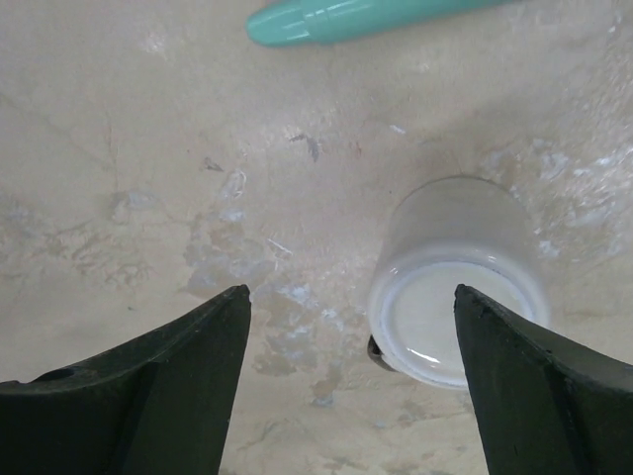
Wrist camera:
Check whether the teal pen lies right of the TCP.
Answer:
nope
How far forward along the gripper's axis does the teal pen sit relative to the gripper's fingertips, in centimeters?
Answer:
roughly 14.4 centimetres
